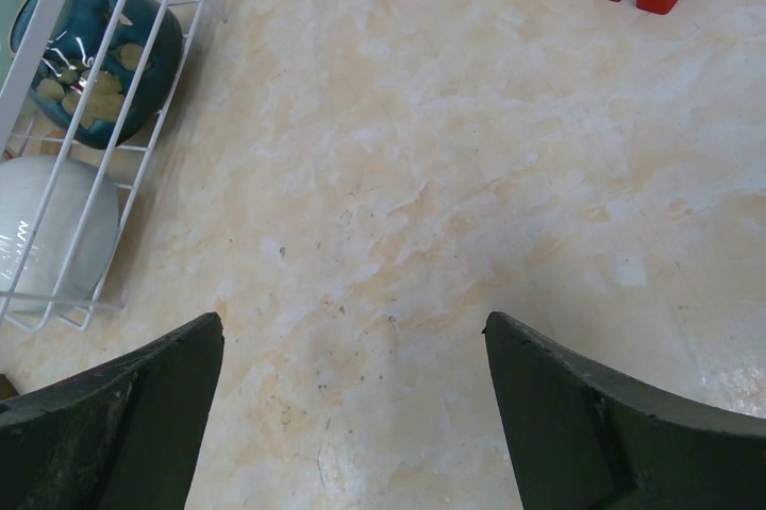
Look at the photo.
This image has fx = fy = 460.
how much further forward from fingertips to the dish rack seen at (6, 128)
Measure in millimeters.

approx. 124 mm

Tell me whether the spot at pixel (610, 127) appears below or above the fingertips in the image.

above

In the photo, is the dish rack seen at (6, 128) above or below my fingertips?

above

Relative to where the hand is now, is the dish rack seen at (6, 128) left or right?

left

